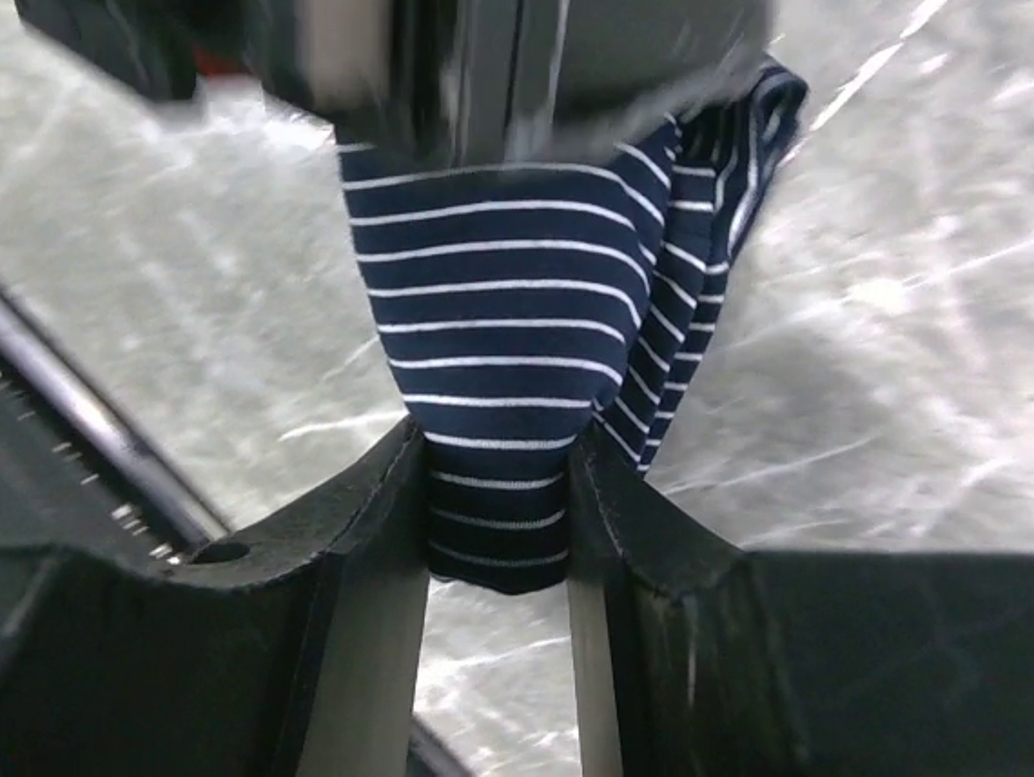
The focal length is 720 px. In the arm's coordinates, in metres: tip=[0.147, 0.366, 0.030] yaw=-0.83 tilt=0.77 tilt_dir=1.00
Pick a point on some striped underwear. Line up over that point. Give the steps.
Striped underwear: pixel (545, 296)
Going straight down, the gripper lands at: (524, 404)
Offset right in the image ≈ 0.016 m
Offset up in the image ≈ 0.029 m
Image right, in the arm's axes = (cos(yaw), sin(yaw)) = (cos(-0.83), sin(-0.83)) = (0.675, -0.738)
Image up, in the arm's axes = (-sin(yaw), cos(yaw)) = (0.738, 0.675)
Move = offset right × image right + offset up × image up = 0.016 × (0.675, -0.738) + 0.029 × (0.738, 0.675) = (0.032, 0.008) m
Target = tip + move = (0.147, 0.366) + (0.032, 0.008) = (0.179, 0.374) m
Distance to move = √(0.032² + 0.008²) = 0.033 m
Lined up already (within 0.02 m)? 0.033 ≥ 0.02, so no
